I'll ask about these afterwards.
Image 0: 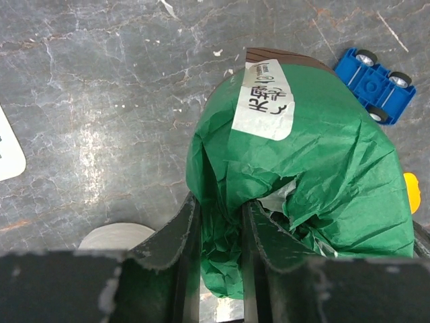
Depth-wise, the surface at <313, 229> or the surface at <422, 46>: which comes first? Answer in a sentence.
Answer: Between the surface at <422, 46> and the surface at <313, 229>, the nearer to the camera turns out to be the surface at <313, 229>.
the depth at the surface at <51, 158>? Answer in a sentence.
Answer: The distance from the camera to the surface at <51, 158> is 31.4 cm.
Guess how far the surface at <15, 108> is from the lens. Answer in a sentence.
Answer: The camera depth at the surface at <15, 108> is 29.8 cm.
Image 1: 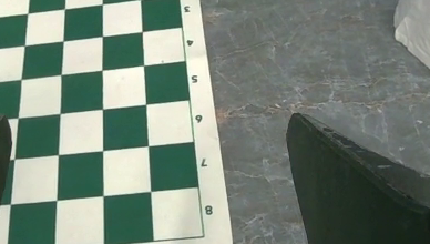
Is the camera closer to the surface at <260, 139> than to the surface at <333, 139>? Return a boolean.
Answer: False
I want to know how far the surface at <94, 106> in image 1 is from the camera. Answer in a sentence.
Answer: The camera is separated from the surface at <94, 106> in image 1 by 40.1 cm.
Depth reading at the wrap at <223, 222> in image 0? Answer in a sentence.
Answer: The camera is separated from the wrap at <223, 222> in image 0 by 10.2 cm.
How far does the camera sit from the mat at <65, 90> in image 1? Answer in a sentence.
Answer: The z-distance from the camera to the mat at <65, 90> in image 1 is 40.7 cm.
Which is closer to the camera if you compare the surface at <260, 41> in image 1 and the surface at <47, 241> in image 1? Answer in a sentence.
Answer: Comparing the surface at <260, 41> in image 1 with the surface at <47, 241> in image 1, the nearer to the camera is the surface at <47, 241> in image 1.
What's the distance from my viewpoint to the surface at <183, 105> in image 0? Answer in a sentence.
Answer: Seen from the camera, the surface at <183, 105> in image 0 lies at a depth of 32.9 cm.
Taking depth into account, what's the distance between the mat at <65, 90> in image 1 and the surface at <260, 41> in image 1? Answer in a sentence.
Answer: The real-world distance between the mat at <65, 90> in image 1 and the surface at <260, 41> in image 1 is approximately 17.7 cm.
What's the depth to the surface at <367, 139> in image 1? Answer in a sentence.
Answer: Relative to the camera, the surface at <367, 139> in image 1 sits at a depth of 39.3 cm.
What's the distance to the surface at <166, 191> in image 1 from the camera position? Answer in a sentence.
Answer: The range from the camera to the surface at <166, 191> in image 1 is 37.4 cm.
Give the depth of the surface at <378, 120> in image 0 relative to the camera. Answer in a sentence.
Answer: The camera depth at the surface at <378, 120> in image 0 is 34.0 cm.
